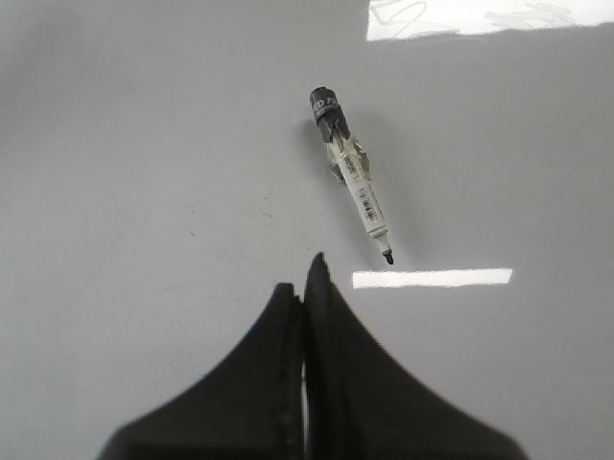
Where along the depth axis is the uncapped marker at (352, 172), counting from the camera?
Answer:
13.1 in.
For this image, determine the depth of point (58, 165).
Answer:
14.3 in.
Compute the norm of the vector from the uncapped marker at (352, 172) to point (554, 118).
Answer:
6.5 in.
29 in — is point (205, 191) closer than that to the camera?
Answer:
Yes.
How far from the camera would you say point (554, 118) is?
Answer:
14.3 in.
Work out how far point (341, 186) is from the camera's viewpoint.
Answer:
14.0 in.
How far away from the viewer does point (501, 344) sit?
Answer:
12.9 in.
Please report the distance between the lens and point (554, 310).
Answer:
13.1 in.
